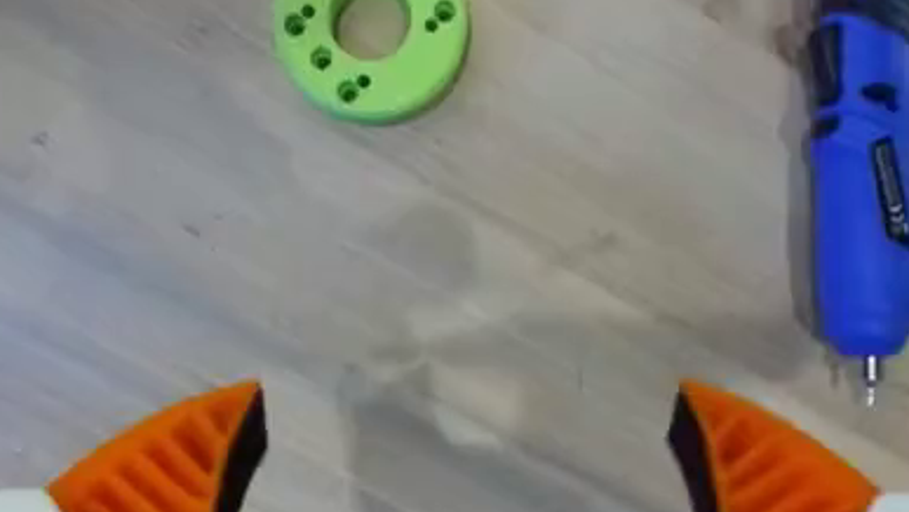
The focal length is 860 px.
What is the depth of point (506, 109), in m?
0.423
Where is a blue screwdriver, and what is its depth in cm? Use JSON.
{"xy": [870, 38], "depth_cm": 38.6}
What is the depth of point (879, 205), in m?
0.384
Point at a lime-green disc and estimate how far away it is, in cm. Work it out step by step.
Position in the image: (384, 90)
Endpoints: (275, 42), (468, 42)
Span in the image = 468 − 275 = 193 px
Real span ≈ 9.0 cm
Distance from the camera = focal length × real span ÷ span in the image = 860 × 9.0 ÷ 193 = 40.1 cm
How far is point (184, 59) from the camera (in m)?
0.421
